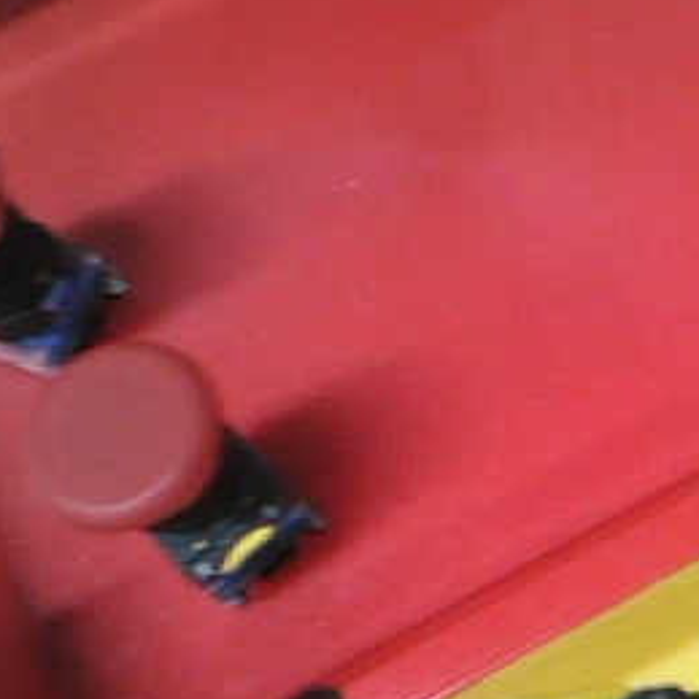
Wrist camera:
The Euclidean distance from the red button seen at x=125, y=452 to the red tray seen at x=586, y=171 measures 15.1 centimeters.
Relative to the camera, the red tray sits at a depth of 35.0 centimeters.
Measured across, the red button seen at x=125, y=452 comes to 3.6 centimeters.
From the viewpoint of this photo, the red button seen at x=125, y=452 is 25.2 centimeters away.
